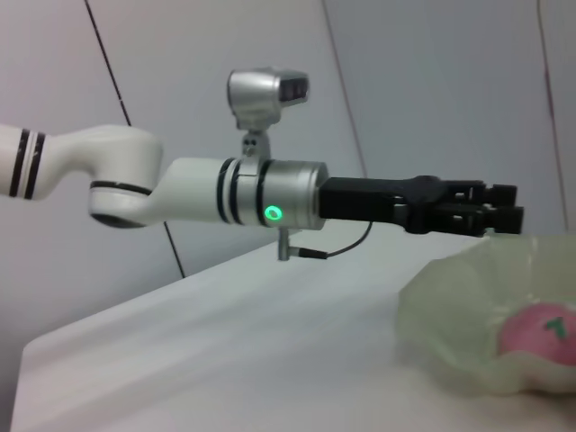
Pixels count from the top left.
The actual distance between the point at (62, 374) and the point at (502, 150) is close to 58.7cm.
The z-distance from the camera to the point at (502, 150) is 64.5cm.
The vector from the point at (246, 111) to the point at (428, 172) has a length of 42.1cm.
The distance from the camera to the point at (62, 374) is 66.0cm.
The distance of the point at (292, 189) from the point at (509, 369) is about 21.0cm.
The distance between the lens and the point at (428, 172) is 79.1cm.
